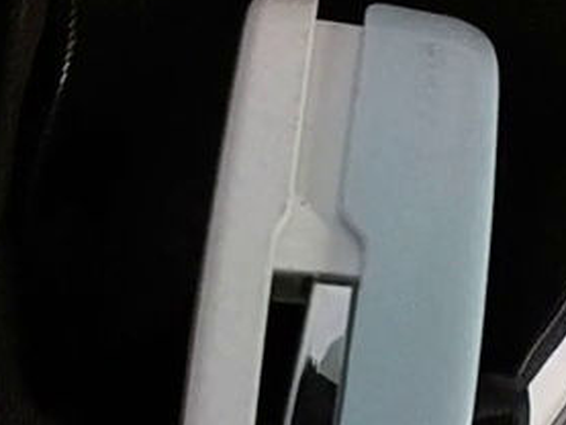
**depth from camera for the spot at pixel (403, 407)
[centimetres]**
8 centimeters

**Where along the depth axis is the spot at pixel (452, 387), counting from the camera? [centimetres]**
8 centimeters

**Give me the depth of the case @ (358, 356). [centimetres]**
8 centimeters

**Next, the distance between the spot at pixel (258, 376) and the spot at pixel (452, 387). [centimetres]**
2 centimeters

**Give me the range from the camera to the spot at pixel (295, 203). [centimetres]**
9 centimeters

